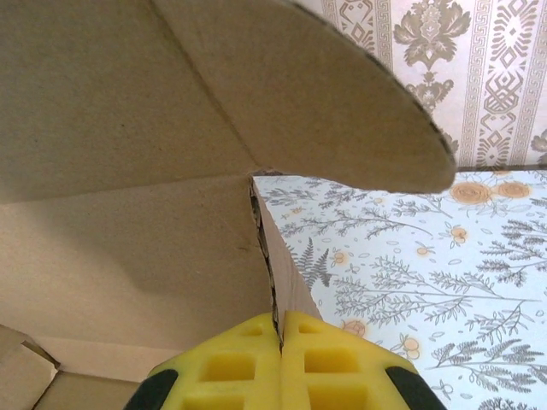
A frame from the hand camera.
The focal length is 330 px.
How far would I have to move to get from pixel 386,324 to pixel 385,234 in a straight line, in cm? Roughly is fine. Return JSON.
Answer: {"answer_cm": 10}
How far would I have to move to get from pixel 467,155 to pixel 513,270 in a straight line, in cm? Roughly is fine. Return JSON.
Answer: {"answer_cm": 17}
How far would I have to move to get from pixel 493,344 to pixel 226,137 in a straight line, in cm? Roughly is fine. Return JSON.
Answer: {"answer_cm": 26}
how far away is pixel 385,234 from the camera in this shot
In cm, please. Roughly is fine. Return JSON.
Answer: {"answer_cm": 35}
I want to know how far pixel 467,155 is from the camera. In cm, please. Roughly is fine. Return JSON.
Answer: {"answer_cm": 40}
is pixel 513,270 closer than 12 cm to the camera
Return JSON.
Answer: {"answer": false}
